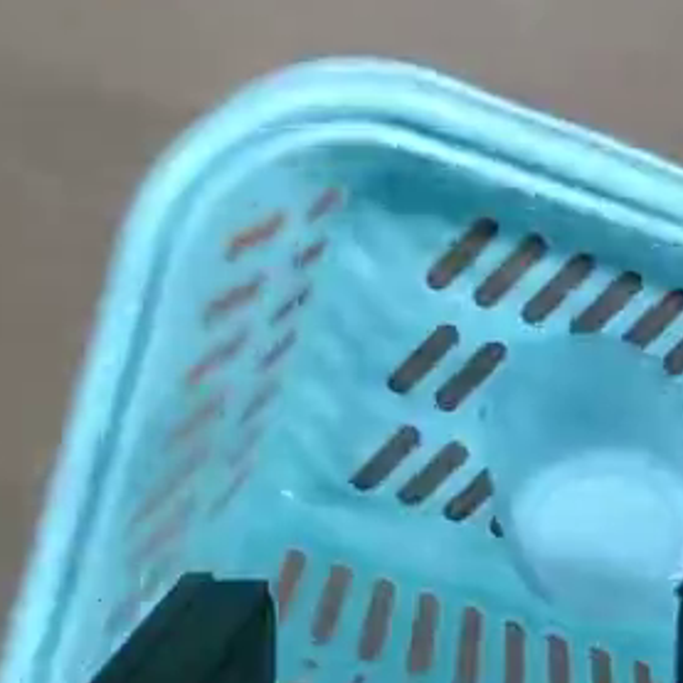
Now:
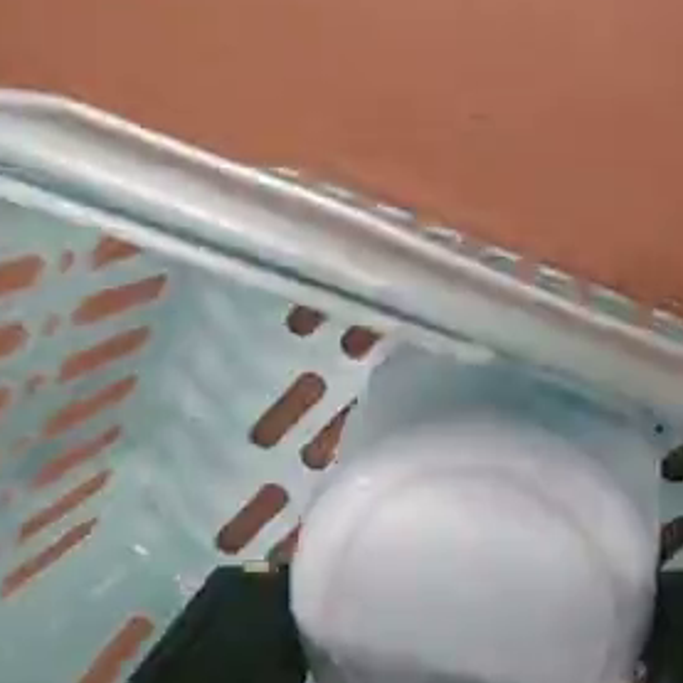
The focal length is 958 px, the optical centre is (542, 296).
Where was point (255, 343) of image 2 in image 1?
[397, 299]
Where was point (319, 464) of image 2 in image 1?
[451, 406]
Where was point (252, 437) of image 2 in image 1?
[390, 384]
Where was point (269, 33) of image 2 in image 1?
[413, 21]
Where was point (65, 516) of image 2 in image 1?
[242, 457]
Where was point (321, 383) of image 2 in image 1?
[455, 332]
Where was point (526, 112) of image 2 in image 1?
[639, 88]
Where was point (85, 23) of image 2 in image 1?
[242, 14]
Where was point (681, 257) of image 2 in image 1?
out of view
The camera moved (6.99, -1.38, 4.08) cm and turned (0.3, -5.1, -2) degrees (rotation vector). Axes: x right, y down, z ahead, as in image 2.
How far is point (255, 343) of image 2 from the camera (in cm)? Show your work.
In image 1: (397, 299)
Lens distortion: small
Without the rotation = (397, 299) rotated by (-0.3, 5.1, 2) degrees = (483, 300)
Parallax in x = 483 - 255 = 228 px
Pixels from centre = 483 - 542 = -59 px
Depth = (focal length * move right - pixels from centre * move ahead) / parallax = (958 * 6.99 - (-59) * 4.08) / 228 = (6696.42 - (-240.72)) / 228 = 6937.14 / 228 = 30.4 cm
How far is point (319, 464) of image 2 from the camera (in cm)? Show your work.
In image 1: (451, 406)
Lens distortion: small
Without the rotation = (451, 406) rotated by (-0.3, 5.1, 2) degrees = (533, 409)
Parallax in x = 533 - 319 = 214 px
Pixels from centre = 533 - 542 = -9 px
Depth = (focal length * move right - pixels from centre * move ahead) / parallax = (958 * 6.99 - (-9) * 4.08) / 214 = (6696.42 - (-36.72)) / 214 = 6733.14 / 214 = 31.5 cm
